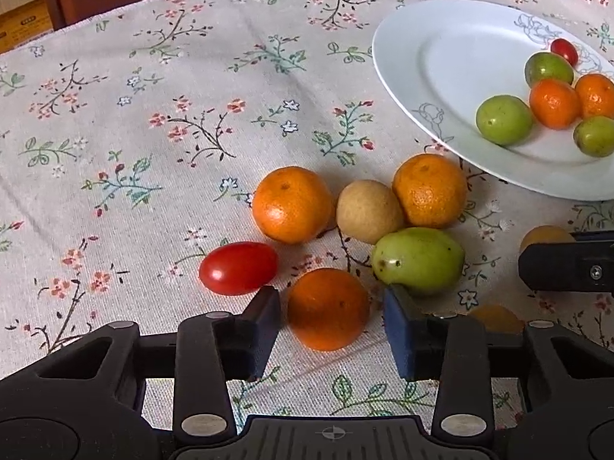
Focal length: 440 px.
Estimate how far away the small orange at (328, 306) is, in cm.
15.9
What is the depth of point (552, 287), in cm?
15.3
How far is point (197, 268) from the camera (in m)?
0.178
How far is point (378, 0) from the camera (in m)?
0.322
